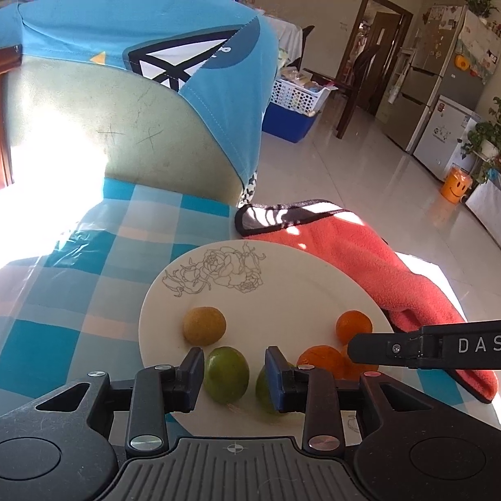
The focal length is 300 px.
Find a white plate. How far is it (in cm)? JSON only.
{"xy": [276, 285], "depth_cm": 26.8}
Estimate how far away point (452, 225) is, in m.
1.540
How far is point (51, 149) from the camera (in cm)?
29.7
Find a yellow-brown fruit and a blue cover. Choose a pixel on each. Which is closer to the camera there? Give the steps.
Yellow-brown fruit: pixel (204, 326), depth ≈ 19.5 cm
Blue cover: pixel (138, 53), depth ≈ 22.9 cm
Depths: 19.5 < 22.9
Closer to the camera: yellow-brown fruit
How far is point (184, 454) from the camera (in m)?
0.057
